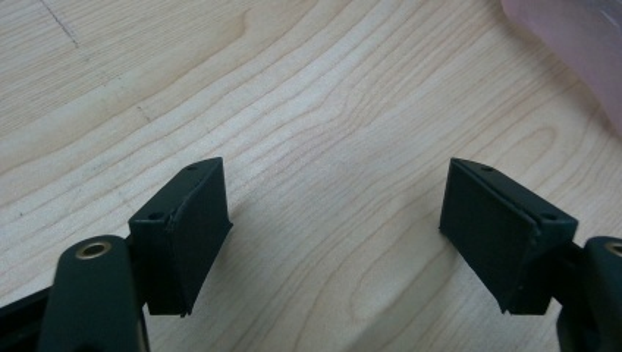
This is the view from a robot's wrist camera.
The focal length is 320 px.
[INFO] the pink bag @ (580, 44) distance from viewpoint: 13.1 centimetres
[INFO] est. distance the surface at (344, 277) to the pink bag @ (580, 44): 13.7 centimetres
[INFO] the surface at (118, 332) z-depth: 4.6 centimetres
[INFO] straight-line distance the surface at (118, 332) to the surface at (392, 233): 7.8 centimetres
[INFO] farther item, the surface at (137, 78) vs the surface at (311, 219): The surface at (137, 78)
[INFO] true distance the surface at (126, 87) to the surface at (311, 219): 9.4 centimetres
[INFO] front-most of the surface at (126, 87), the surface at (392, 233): The surface at (392, 233)
